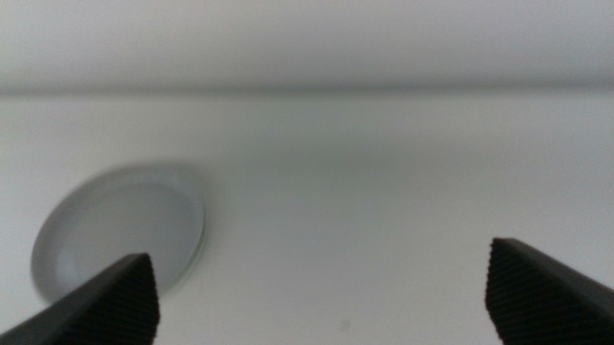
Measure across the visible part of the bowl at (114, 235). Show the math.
True span ≈ 19.4 cm
Edges: (37, 238), (204, 225)
Apparent span = √((204 - 37)² + (238 - 225)²) = 168 px
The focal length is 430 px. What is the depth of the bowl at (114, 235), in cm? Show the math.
Distance = focal length · true span / apparent span = 430 · 19.4 / 168 = 49.7 cm
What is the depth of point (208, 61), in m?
0.677
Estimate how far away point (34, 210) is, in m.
0.536
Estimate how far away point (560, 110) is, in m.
0.564
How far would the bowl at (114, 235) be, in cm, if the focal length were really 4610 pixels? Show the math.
Distance = focal length · true span / apparent span = 4610 · 19.4 / 168 = 532.3 cm
